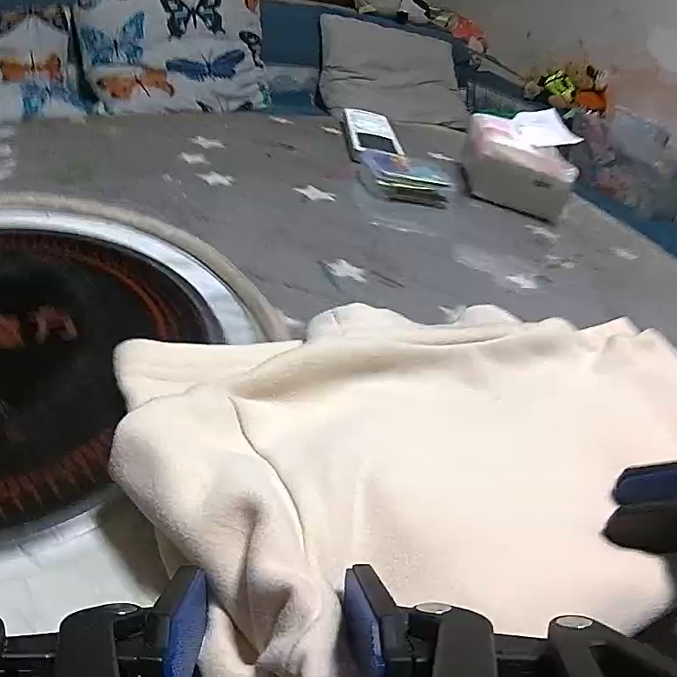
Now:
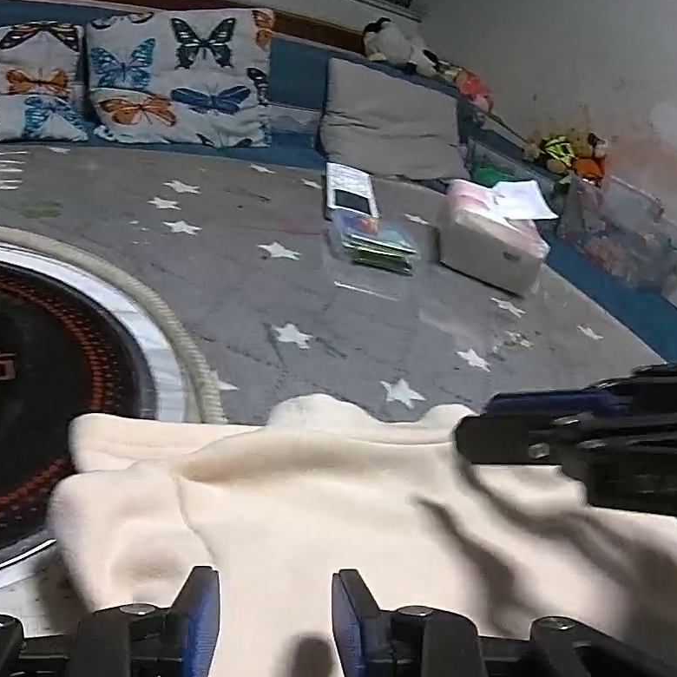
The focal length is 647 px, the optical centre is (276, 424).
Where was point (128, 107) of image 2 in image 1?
[124, 82]
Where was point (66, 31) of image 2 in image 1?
[53, 14]
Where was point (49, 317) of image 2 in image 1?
[101, 273]
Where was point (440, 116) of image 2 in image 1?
[437, 62]
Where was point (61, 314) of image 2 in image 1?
[113, 270]
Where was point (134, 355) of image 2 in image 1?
[195, 301]
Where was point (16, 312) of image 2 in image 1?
[66, 272]
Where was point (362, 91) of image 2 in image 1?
[357, 44]
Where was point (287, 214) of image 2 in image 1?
[316, 160]
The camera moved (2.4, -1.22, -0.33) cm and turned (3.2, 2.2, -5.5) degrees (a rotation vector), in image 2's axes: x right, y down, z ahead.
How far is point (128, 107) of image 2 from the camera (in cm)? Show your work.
Same point in image 1: (124, 82)
Lens distortion: too large to triangulate
Estimated depth ≈ 169.7 cm
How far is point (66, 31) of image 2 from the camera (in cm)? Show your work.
Same point in image 1: (53, 14)
Lens distortion: too large to triangulate
Estimated depth ≈ 156.8 cm
